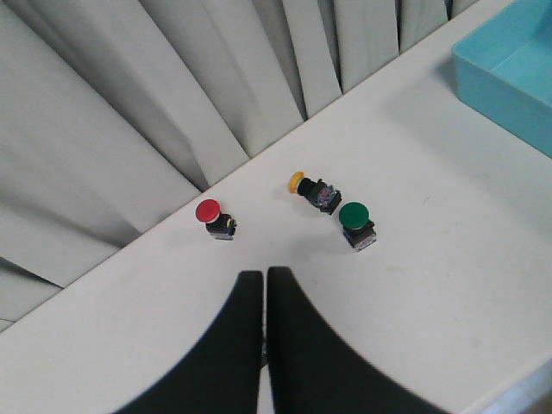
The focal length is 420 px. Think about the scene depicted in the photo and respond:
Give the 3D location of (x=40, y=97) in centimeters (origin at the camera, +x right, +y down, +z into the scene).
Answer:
(-26.4, -10.1, 47.8)

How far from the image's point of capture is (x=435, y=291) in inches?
21.17

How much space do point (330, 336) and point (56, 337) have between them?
749mm

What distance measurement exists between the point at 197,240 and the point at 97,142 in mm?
228

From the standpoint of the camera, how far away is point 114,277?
71.9 centimetres

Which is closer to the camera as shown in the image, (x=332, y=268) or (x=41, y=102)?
(x=41, y=102)

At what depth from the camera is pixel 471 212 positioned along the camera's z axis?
0.57 metres

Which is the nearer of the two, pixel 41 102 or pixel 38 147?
pixel 41 102

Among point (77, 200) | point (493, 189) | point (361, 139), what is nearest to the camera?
point (493, 189)

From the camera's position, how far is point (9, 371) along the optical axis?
692mm

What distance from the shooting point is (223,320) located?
0.09 m

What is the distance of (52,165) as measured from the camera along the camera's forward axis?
0.57 meters

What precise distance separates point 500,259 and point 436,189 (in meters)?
0.13

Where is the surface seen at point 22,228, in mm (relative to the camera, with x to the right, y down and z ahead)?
(-354, 56, 596)

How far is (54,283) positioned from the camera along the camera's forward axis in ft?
2.37

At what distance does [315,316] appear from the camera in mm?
91

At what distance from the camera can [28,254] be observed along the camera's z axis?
0.64m

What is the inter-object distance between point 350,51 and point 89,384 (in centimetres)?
65.2

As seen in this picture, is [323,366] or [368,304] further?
[368,304]

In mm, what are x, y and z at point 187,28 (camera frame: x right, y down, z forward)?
(-112, -200, 534)

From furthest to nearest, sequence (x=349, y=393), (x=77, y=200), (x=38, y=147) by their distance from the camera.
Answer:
(x=77, y=200), (x=38, y=147), (x=349, y=393)

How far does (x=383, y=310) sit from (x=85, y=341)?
0.47 metres

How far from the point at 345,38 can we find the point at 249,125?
0.20m
